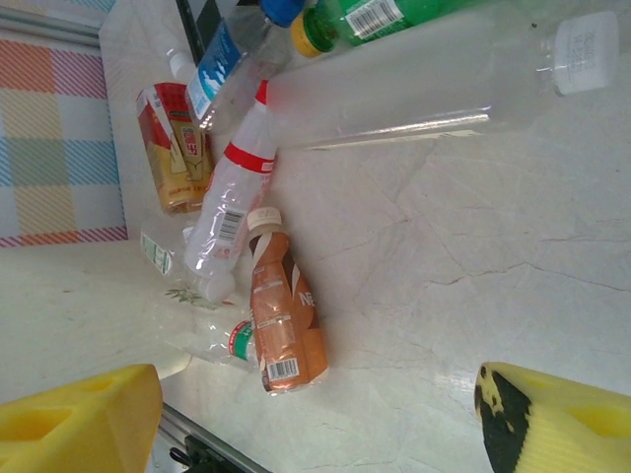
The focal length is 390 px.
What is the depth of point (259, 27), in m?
0.310
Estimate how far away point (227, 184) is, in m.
0.360
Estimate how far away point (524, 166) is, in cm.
21.6
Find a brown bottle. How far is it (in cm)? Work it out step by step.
Position in the image: (284, 315)
Edges: (260, 208), (299, 386)
Apparent span = √((299 − 260)² + (386 − 208)²) = 182 px
Real span ≈ 16.1 cm
Depth = focal length × real span ÷ apparent span = 390 × 16.1 ÷ 182 = 34.5 cm
